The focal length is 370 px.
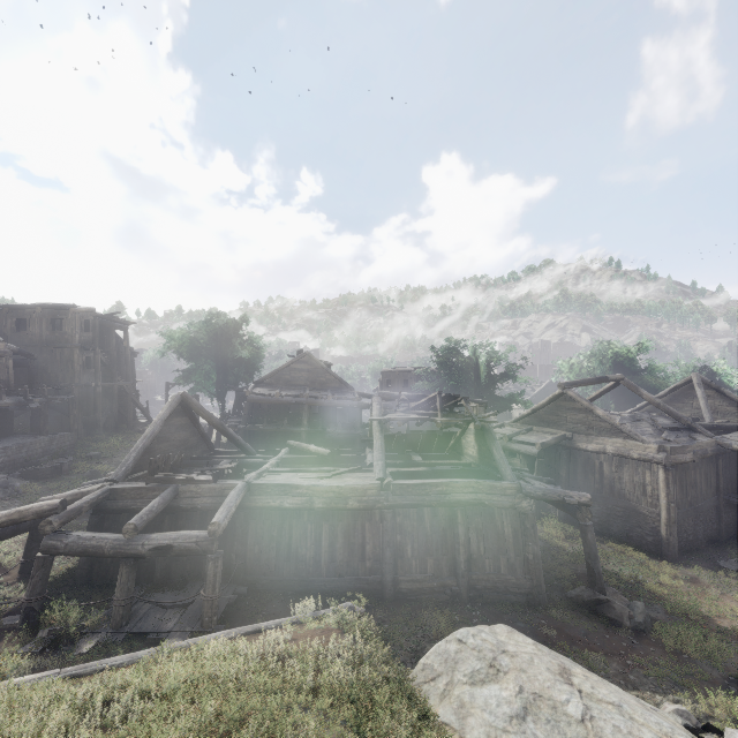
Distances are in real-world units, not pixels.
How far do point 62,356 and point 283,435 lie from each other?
16.8m

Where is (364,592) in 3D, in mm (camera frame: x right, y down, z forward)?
(-130, 7185, 11883)

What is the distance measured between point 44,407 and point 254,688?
25.9 meters

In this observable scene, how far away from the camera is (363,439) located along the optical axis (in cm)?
1991

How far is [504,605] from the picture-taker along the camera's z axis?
37.9ft

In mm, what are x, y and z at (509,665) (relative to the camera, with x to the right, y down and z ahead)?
(2806, 5947, 7391)

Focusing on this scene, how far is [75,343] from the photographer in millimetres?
26766

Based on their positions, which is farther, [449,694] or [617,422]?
[617,422]

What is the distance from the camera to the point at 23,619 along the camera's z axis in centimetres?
944

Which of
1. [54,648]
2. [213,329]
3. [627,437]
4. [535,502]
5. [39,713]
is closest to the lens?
[39,713]

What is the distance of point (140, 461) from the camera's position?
46.8ft

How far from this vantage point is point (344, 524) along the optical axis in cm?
1220

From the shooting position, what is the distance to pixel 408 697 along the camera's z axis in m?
4.60

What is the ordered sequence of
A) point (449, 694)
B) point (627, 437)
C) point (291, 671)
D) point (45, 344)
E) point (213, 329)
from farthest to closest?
1. point (213, 329)
2. point (45, 344)
3. point (627, 437)
4. point (449, 694)
5. point (291, 671)

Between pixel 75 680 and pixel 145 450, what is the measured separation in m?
11.2

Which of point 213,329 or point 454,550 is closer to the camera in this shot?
point 454,550

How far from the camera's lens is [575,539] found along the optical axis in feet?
58.1

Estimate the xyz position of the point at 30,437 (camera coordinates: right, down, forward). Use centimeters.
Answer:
(-2005, 406, 2186)

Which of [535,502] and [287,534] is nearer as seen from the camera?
[287,534]

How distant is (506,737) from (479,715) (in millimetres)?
539

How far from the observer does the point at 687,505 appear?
56.3ft

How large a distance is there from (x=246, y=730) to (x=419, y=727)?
2042mm

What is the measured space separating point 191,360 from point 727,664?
40.8m
